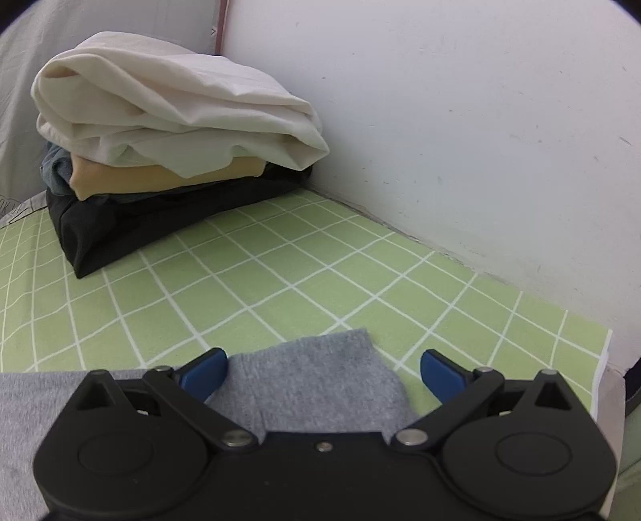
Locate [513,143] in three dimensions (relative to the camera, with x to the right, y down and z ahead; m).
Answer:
(0.142, -0.102, 0.179)

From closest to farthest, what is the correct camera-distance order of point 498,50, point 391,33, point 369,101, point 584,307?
point 498,50 → point 584,307 → point 391,33 → point 369,101

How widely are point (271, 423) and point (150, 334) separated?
0.099 metres

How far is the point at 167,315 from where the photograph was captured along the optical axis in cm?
17.2

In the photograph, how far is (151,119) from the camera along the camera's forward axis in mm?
134

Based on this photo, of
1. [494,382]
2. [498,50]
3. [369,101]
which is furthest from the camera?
[369,101]

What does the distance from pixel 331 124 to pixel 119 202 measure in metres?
0.229

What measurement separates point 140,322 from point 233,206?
169 mm

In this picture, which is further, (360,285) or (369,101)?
(369,101)

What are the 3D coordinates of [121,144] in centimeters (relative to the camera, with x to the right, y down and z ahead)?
(-12.9, -8.4, 14.1)

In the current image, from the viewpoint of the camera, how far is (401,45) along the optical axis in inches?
7.99

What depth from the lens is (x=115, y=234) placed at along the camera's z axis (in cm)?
20.6

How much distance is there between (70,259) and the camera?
0.601 feet

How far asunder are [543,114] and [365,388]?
0.732ft

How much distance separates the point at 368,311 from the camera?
195 mm

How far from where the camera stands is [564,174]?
15.8 cm

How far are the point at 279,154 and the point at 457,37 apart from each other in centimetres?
18.1

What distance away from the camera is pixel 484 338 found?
183 millimetres

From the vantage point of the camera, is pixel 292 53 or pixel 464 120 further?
pixel 292 53

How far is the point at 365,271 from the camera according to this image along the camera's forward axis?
232mm

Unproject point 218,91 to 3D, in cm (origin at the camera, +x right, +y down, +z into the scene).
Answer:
(-6.7, -11.5, 14.9)

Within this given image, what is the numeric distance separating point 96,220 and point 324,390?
21.4 centimetres

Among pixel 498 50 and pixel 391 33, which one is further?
pixel 391 33
